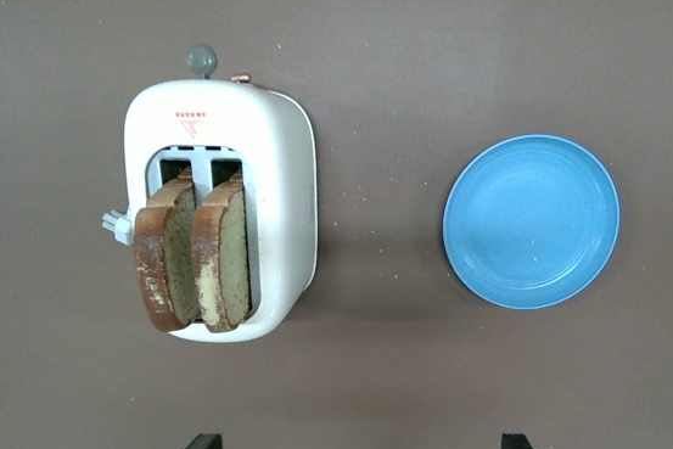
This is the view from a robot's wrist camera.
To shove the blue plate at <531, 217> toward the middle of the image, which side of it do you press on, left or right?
right
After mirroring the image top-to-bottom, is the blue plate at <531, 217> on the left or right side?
right
